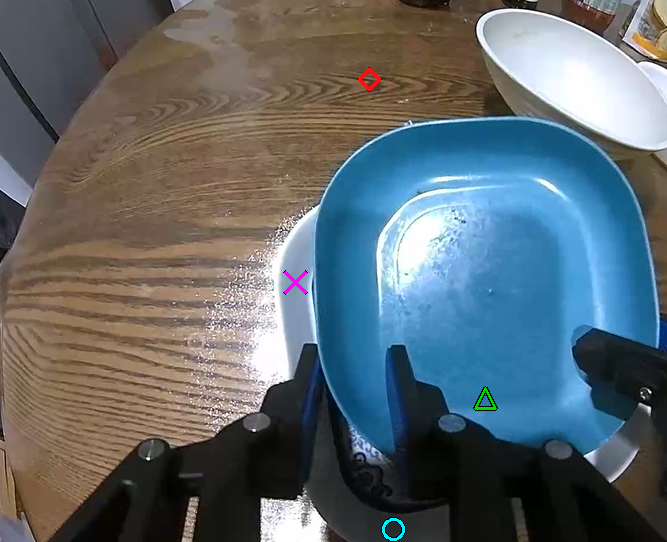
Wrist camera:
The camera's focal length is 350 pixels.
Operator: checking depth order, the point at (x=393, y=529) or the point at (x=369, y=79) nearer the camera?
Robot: the point at (x=393, y=529)
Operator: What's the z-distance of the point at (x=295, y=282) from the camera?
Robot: 131 mm
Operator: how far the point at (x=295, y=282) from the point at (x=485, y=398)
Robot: 83 mm
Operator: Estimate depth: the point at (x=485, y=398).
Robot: 116 mm
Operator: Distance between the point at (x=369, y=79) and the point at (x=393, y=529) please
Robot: 260 mm
